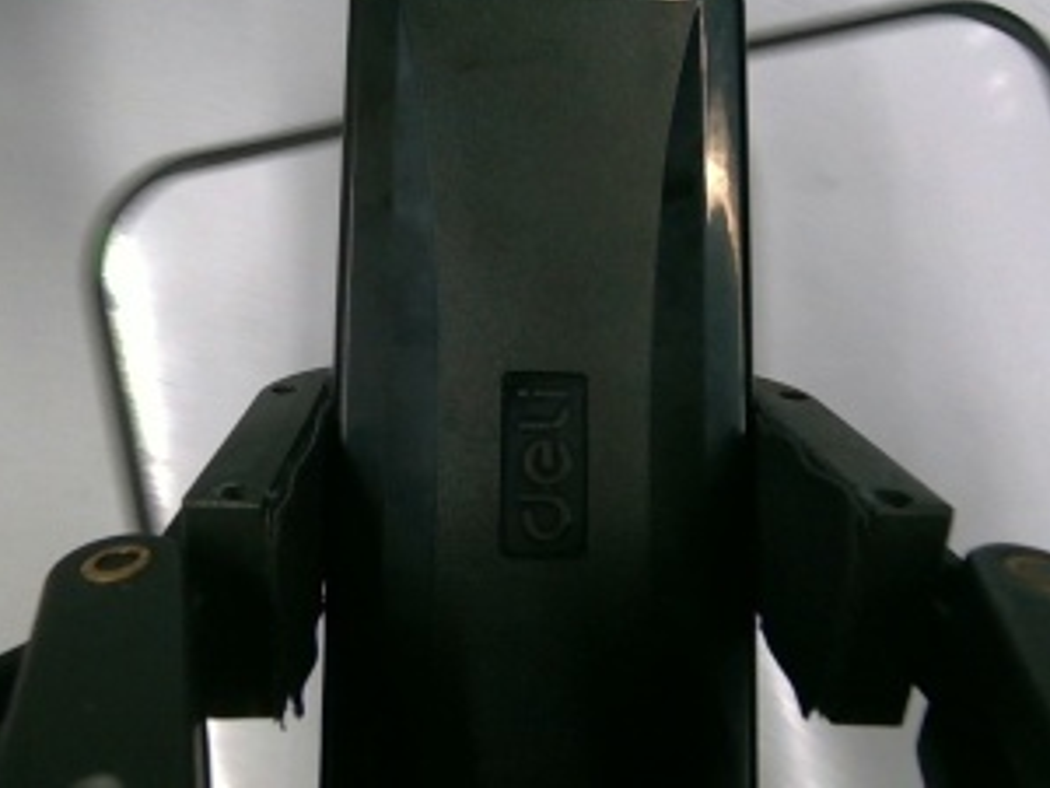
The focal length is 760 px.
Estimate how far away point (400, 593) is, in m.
0.077
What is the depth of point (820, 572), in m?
0.067
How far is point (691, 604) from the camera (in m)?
0.077
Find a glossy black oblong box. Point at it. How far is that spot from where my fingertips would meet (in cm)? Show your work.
Where the fingertips would meet: pixel (510, 411), depth ≈ 11.2 cm
Glossy black oblong box: pixel (540, 628), depth ≈ 7.6 cm
Ahead = object depth - fingertip depth = 7.6 - 11.2 = -3.6 cm
Right of the fingertips ≈ 0.0 cm
Down from the fingertips ≈ 2.0 cm
Straight-line distance = sqrt(ahead^2 + right^2 + down^2) = sqrt((-3.6)^2 + 0.0^2 + 2.0^2) = 4.1 cm
